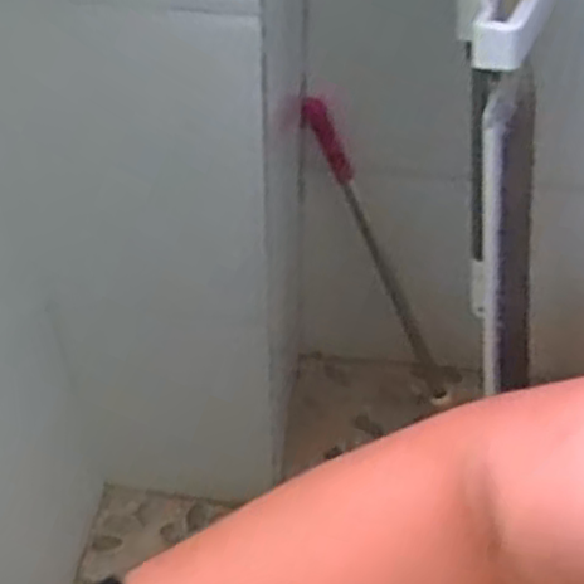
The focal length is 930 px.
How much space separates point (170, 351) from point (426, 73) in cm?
44.8

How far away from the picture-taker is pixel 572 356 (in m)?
1.08

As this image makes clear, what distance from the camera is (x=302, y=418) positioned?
113.7 centimetres

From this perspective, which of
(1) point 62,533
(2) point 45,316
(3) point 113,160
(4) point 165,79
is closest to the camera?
(4) point 165,79

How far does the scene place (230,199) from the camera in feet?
2.73

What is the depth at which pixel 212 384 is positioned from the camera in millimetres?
1008

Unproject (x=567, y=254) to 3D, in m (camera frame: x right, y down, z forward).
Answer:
(0.303, -0.041, 1.017)

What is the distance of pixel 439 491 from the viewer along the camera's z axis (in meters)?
0.37

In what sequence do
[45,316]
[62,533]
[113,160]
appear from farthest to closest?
1. [62,533]
2. [45,316]
3. [113,160]

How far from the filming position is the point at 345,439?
1.13 m

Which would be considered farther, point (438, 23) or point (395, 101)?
point (395, 101)

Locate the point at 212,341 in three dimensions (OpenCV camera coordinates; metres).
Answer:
(-0.083, 0.052, 0.957)

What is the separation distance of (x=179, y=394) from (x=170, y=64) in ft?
1.35

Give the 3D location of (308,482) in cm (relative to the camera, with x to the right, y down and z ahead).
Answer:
(0.8, 8.5, 40.8)

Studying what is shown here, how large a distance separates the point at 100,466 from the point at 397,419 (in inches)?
14.70

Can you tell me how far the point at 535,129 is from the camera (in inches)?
36.29

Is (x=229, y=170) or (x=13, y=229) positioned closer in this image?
(x=229, y=170)

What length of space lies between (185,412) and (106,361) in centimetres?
10.5

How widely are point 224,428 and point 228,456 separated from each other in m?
0.04

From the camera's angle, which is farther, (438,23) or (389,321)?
(389,321)

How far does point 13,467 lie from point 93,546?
0.488 feet

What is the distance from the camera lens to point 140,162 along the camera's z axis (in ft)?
2.75

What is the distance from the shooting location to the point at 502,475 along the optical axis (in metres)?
0.36
